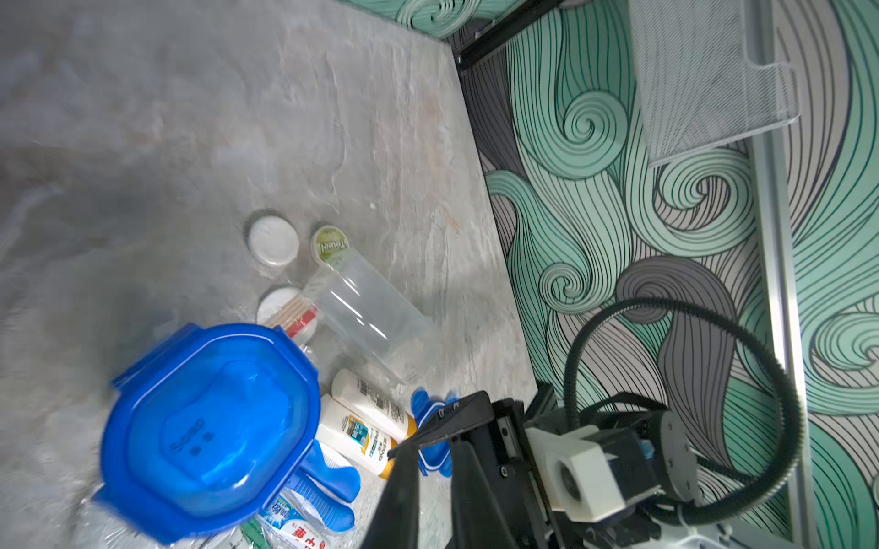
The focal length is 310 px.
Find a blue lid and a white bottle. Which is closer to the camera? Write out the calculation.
Blue lid: pixel (212, 424), depth ~ 14.2 cm
White bottle: pixel (346, 433), depth ~ 31.8 cm
Depths: 14.2 < 31.8
Answer: blue lid
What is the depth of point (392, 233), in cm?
43.1
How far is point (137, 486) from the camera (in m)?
0.125
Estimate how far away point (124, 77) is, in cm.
24.1
